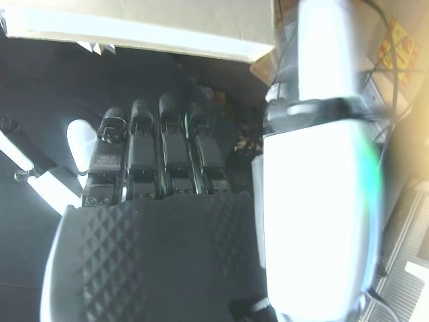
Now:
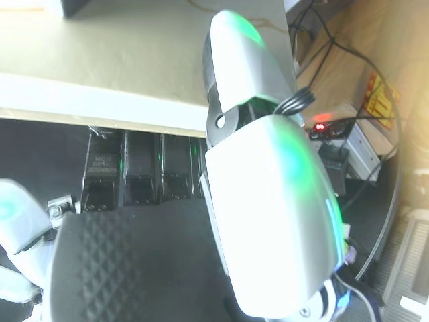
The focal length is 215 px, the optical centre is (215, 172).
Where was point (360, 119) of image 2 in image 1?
[375, 72]
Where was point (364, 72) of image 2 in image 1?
[380, 21]
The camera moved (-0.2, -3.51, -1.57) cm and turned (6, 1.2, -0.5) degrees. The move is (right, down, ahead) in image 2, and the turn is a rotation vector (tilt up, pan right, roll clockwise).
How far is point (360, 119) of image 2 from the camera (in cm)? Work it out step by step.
Same point in image 1: (375, 72)
Lens distortion: too large to triangulate
Estimated depth ≈ 41.3 cm
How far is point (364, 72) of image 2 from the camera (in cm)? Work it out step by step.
Same point in image 1: (380, 21)
Lens distortion: too large to triangulate
Estimated depth ≈ 41.5 cm
